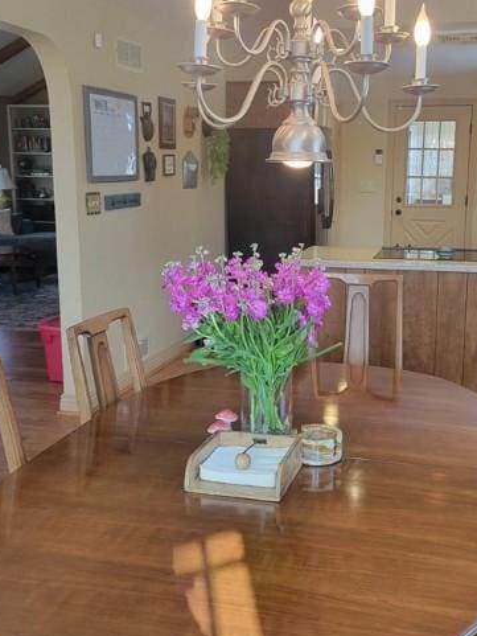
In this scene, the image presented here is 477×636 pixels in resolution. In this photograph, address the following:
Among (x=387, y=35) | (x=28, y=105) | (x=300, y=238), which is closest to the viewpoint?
(x=387, y=35)

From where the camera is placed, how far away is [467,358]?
3.89m

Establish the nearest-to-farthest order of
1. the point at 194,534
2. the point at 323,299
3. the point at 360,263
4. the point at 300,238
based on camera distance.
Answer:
the point at 194,534, the point at 323,299, the point at 360,263, the point at 300,238

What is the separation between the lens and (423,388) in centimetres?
235

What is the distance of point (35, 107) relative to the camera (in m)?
9.94

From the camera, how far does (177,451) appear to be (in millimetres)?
1805

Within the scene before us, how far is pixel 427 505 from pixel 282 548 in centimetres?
35

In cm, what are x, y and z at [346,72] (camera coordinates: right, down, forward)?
(31, -69, 203)

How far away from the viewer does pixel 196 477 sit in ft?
5.13

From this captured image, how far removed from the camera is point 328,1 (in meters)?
4.04

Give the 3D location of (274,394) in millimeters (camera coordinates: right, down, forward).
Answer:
(85, 180, 1704)

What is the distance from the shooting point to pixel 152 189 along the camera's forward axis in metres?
5.12

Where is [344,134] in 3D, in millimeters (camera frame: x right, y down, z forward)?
(1183, -2050, 8053)

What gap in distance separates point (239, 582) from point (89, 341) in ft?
3.95

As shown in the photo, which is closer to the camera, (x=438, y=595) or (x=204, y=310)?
(x=438, y=595)

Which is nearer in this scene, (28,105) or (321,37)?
(321,37)

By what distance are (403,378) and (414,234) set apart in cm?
599

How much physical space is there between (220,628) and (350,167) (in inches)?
295

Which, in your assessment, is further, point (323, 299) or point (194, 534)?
point (323, 299)

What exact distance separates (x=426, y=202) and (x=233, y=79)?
9.66 feet

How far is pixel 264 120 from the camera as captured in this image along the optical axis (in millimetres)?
6125

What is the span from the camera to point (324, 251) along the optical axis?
4364 millimetres

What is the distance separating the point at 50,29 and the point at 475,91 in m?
5.37
